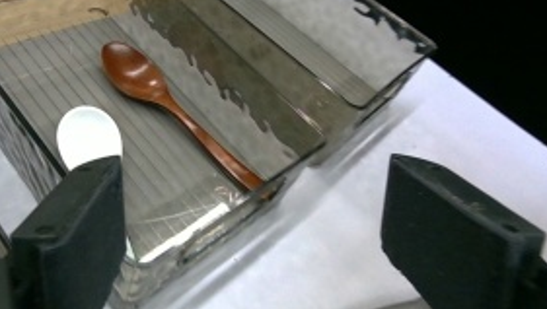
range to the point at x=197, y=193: 30.4 centimetres
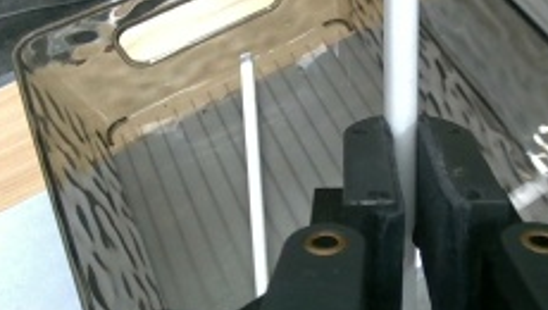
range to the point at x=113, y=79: 27.4 centimetres
